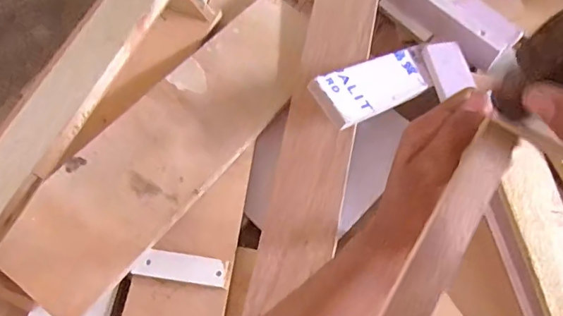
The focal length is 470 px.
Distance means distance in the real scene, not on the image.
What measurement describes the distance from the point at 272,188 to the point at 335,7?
11.46 inches

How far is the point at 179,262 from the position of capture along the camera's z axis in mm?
580

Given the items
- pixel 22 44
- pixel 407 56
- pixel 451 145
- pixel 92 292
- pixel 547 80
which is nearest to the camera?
pixel 547 80

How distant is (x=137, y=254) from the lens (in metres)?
0.570

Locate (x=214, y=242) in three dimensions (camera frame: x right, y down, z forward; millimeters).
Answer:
(-85, 109, 605)

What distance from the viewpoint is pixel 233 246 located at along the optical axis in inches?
24.14

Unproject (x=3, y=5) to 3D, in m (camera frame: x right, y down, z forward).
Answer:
(-0.887, -0.486, 1.508)

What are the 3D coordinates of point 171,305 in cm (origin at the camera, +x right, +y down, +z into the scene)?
(-13.4, 17.9, 57.6)

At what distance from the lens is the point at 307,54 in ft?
2.274

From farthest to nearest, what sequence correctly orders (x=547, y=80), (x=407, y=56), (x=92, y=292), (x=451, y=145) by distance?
(x=407, y=56), (x=92, y=292), (x=451, y=145), (x=547, y=80)

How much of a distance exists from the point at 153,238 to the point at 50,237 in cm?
11.4

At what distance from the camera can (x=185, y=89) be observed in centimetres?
63.8

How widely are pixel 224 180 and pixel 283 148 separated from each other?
0.090 m

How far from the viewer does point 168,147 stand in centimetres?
59.8

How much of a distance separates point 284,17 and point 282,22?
11mm

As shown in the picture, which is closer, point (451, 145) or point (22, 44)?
point (451, 145)

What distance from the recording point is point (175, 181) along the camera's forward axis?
593 millimetres

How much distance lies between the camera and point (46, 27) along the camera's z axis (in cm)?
165.2

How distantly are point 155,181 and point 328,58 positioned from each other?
30.3 centimetres

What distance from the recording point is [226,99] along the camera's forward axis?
0.648 meters

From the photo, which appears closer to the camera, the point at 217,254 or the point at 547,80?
the point at 547,80

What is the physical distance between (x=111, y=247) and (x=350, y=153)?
32.2 centimetres

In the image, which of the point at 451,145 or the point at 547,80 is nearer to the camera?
the point at 547,80
